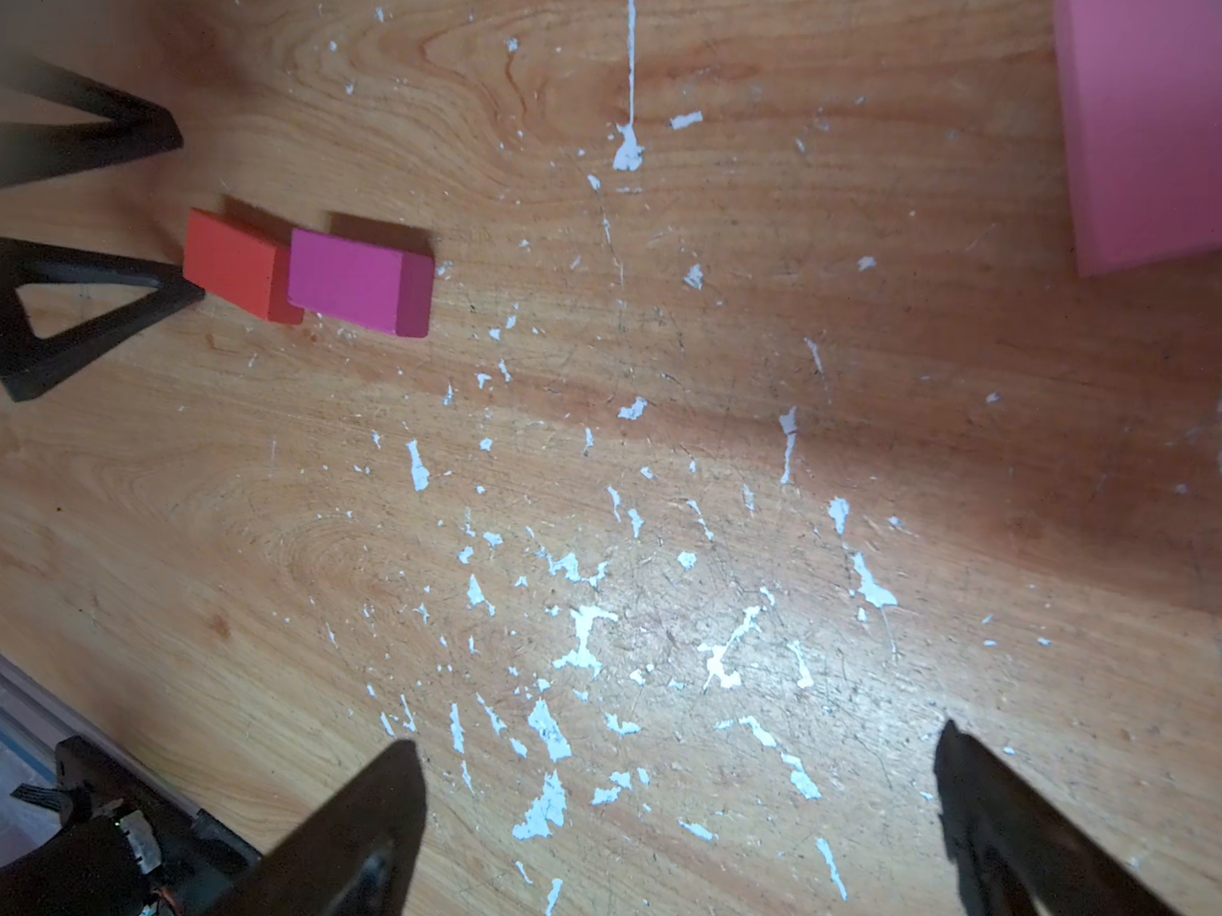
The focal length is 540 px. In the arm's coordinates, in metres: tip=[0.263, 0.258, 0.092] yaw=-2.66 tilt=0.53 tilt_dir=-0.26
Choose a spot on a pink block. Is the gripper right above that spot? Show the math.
Pink block: at (1157, 54)
Where the gripper would land: (786, 608)
Error right in the image ≈ 0.076 m
Error up in the image ≈ 0.127 m
Image right, in the arm's axes = (cos(yaw), sin(yaw)) = (cos(-2.66), sin(-2.66)) = (-0.886, -0.463)
Image up, in the arm's axes = (-sin(yaw), cos(yaw)) = (0.463, -0.886)
Move = error right · image right + error up · image up = 0.076 · (-0.886, -0.463) + 0.127 · (0.463, -0.886) = (-0.009, -0.148) m
Target = tip + move = (0.263, 0.258) + (-0.009, -0.148) = (0.254, 0.110) m
Distance to move = √((-0.009)² + (-0.148)²) = 0.148 m
Lined up (within 0.02 m)? 0.148 ≥ 0.02, so no
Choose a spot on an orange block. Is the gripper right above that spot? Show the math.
Orange block: at (236, 260)
Where the gripper would land: (786, 608)
Error right in the image ≈ -0.239 m
Error up in the image ≈ 0.113 m
Image right, in the arm's axes = (cos(yaw), sin(yaw)) = (cos(-2.66), sin(-2.66)) = (-0.886, -0.463)
Image up, in the arm's axes = (-sin(yaw), cos(yaw)) = (0.463, -0.886)
Move = error right · image right + error up · image up = -0.239 · (-0.886, -0.463) + 0.113 · (0.463, -0.886) = (0.264, 0.011) m
Target = tip + move = (0.263, 0.258) + (0.264, 0.011) = (0.527, 0.269) m
Distance to move = √(0.264² + 0.011²) = 0.264 m
Lined up (within 0.02 m)? 0.264 ≥ 0.02, so no
